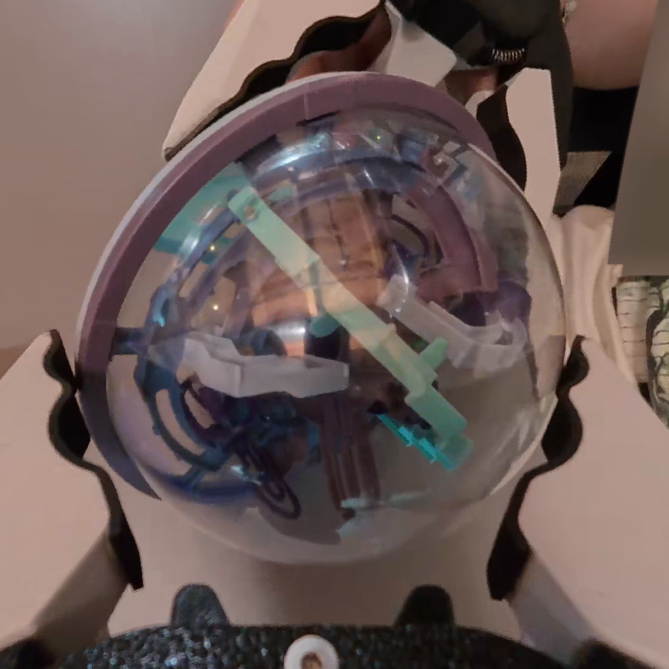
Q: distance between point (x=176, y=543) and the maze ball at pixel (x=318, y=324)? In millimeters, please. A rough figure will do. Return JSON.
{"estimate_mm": 163}
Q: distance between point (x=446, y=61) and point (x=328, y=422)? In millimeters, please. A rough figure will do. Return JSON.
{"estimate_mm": 164}
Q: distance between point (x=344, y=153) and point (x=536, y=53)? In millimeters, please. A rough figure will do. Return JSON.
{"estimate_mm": 128}
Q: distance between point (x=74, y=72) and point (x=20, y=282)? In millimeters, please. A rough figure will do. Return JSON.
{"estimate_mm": 145}
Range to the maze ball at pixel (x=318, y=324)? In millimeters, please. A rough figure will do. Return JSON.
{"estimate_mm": 101}
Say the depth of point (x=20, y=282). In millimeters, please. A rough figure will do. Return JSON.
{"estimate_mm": 233}
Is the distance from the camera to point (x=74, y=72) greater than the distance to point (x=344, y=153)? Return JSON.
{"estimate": true}
